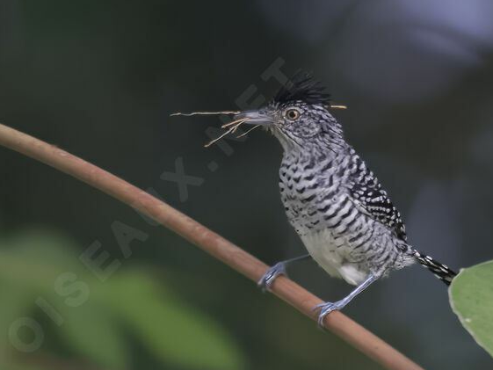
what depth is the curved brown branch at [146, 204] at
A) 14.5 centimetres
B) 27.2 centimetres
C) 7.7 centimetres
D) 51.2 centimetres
D
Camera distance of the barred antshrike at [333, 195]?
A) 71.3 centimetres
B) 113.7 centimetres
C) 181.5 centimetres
A
